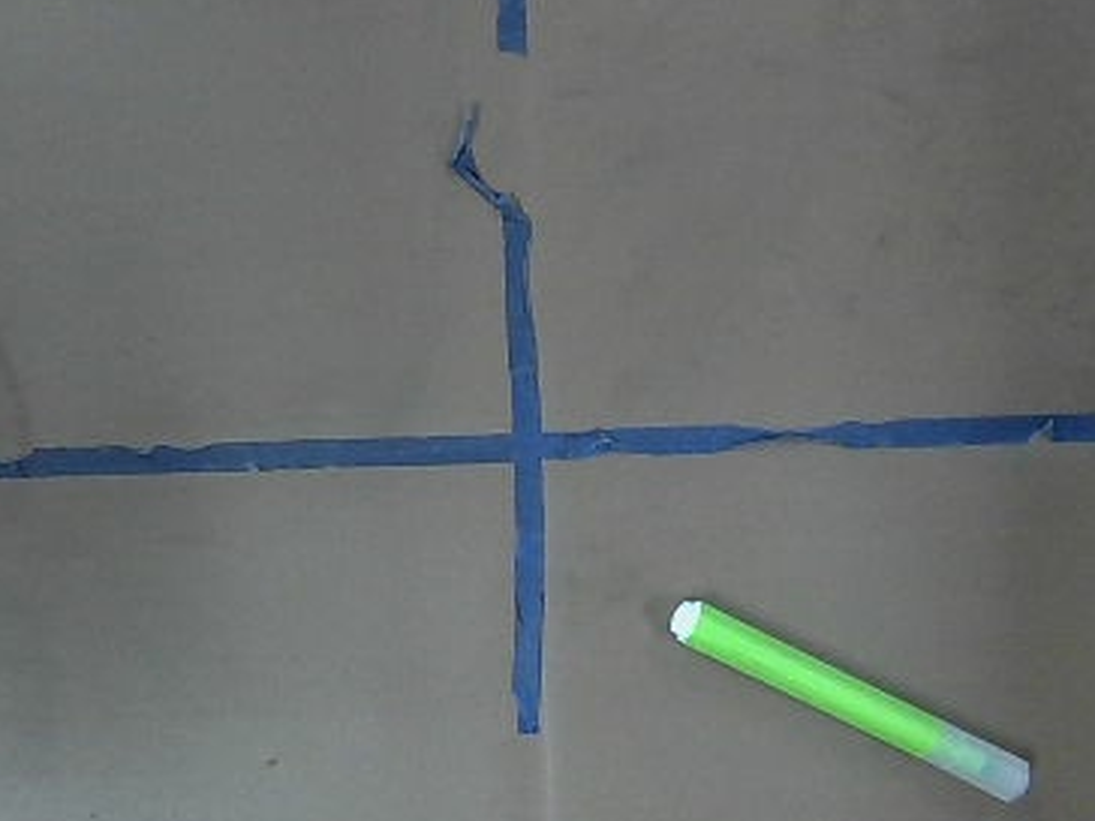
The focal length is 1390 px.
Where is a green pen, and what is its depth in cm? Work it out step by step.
Location: (708, 630)
Edge pixels: (674, 614), (1027, 787)
Apparent size = √((1027 - 674)² + (787 - 614)²) = 393 px
Physical size ≈ 13.6 cm
Distance = focal length · physical size / apparent size = 1390 · 13.6 / 393 = 48.1 cm
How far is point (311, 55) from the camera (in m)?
0.481
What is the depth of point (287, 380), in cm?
48.9
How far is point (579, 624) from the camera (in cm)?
49.1
